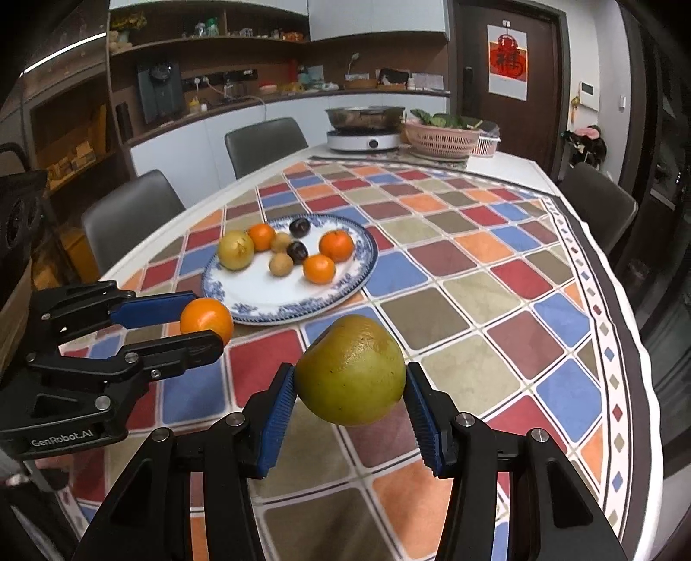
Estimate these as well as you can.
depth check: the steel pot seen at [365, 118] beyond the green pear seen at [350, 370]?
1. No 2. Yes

2. Yes

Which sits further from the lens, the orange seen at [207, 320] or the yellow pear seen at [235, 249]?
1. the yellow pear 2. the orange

1. the yellow pear

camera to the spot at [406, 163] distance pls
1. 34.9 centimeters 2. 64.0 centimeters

2. 64.0 centimeters

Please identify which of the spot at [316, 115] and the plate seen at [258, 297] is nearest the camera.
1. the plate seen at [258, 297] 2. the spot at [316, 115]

1. the plate seen at [258, 297]

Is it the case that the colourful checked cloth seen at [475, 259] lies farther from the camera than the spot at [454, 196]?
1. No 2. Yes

1. No

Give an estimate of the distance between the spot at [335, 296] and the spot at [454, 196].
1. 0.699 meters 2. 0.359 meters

2. 0.359 meters

